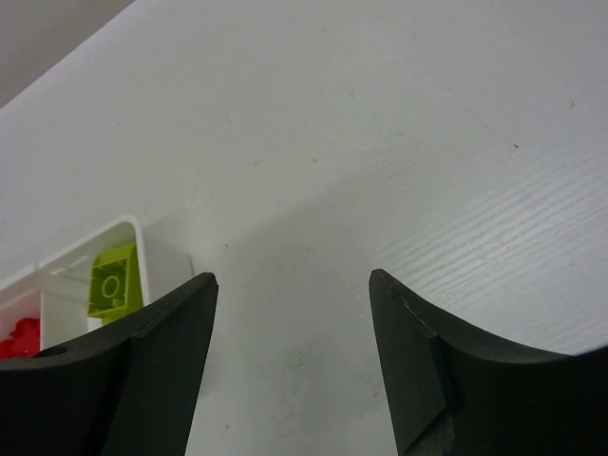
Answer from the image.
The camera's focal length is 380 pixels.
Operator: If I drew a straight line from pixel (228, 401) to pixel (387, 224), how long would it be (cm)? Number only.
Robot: 14.7
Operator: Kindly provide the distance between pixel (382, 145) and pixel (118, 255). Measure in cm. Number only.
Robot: 18.2
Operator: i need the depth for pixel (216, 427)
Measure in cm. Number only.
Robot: 23.0
